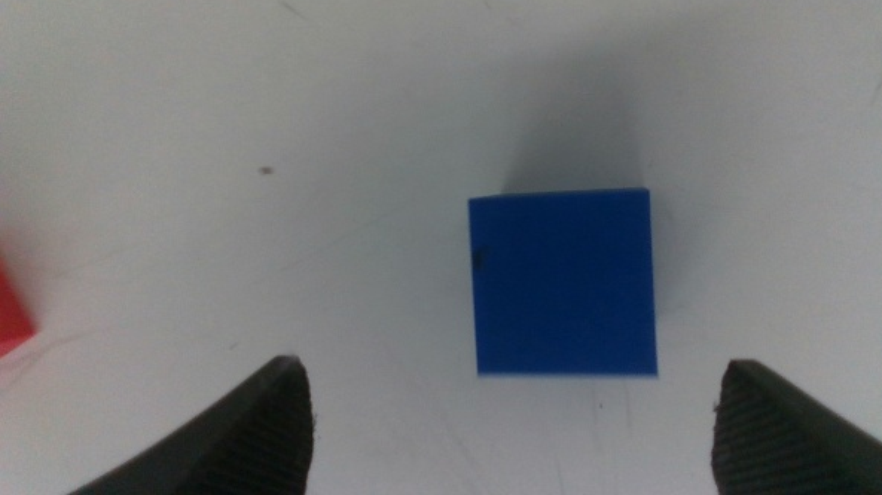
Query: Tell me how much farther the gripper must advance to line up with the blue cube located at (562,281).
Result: Approximately 65 millimeters
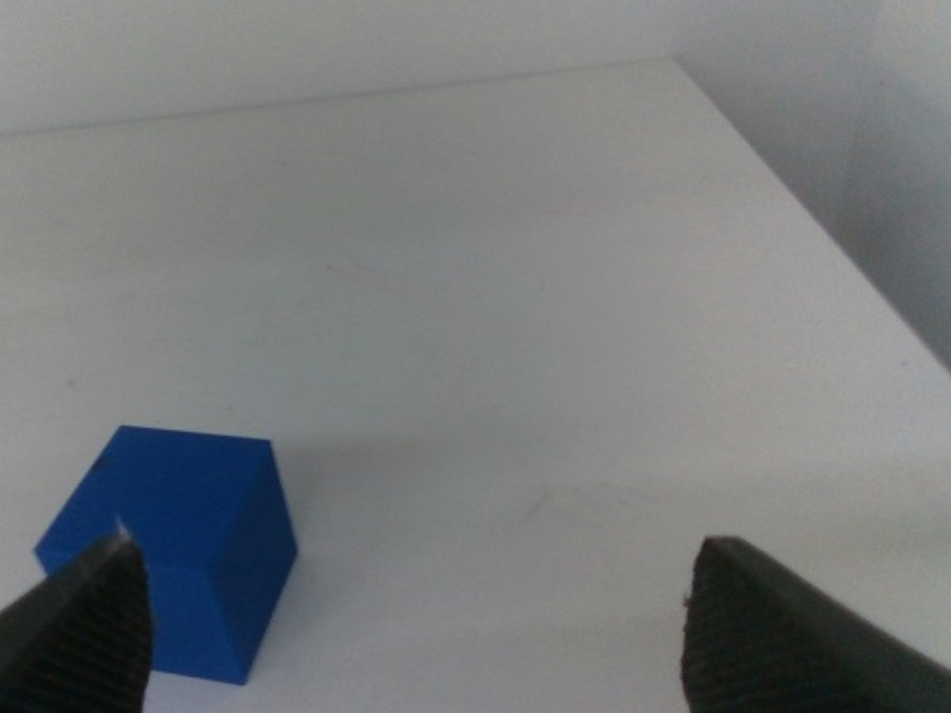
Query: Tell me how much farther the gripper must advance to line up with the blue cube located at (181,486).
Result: Approximately 117 millimeters
